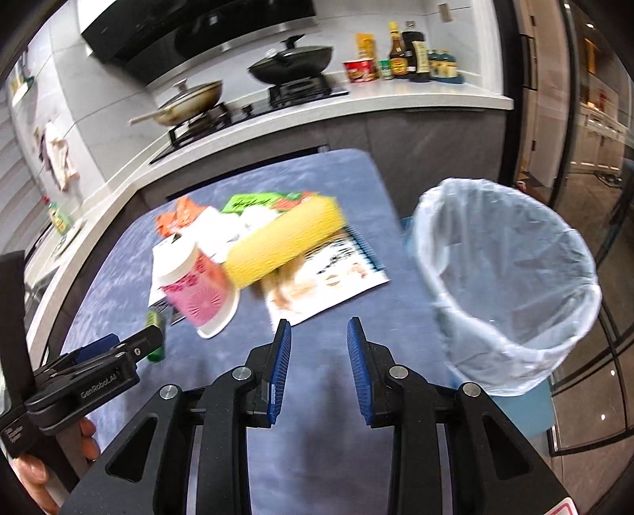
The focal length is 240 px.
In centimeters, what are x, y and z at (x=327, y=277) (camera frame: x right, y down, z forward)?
(0.9, 1.1, 23.7)

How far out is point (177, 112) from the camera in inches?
25.65

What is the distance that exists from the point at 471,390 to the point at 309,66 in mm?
922

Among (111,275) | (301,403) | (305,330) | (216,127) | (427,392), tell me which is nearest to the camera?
(427,392)

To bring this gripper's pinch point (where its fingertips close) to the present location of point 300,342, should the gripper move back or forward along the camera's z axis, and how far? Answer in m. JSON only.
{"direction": "forward", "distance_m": 0.079}

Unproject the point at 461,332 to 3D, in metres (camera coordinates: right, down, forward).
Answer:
(0.116, 0.054, 0.171)

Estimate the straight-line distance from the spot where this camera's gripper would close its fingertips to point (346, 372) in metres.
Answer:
0.073

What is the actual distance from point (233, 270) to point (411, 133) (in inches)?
26.51

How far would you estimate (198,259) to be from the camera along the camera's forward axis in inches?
8.10

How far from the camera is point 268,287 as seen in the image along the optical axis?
255 mm

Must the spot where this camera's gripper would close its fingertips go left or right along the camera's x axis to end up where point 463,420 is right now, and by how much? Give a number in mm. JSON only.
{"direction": "right", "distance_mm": 42}

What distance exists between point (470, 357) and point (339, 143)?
65.5 centimetres

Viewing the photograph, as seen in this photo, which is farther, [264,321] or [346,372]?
[264,321]

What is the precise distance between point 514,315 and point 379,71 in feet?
3.521

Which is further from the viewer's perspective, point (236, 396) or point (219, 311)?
point (219, 311)

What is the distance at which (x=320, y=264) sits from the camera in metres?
0.246

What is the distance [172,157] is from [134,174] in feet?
0.883

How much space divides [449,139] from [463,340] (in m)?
0.712

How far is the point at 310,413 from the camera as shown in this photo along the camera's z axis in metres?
0.164

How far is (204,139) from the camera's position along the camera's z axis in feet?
2.131

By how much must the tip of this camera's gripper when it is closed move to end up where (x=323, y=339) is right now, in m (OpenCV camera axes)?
(0.004, 0.026, 0.076)

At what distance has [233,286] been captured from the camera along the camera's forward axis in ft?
0.850

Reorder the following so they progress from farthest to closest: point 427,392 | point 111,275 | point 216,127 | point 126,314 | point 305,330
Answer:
point 216,127, point 111,275, point 126,314, point 305,330, point 427,392

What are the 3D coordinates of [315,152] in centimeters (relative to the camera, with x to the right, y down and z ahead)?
(-0.9, -34.0, 67.7)

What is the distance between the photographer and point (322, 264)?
24.5cm

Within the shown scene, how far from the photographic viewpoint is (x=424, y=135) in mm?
624
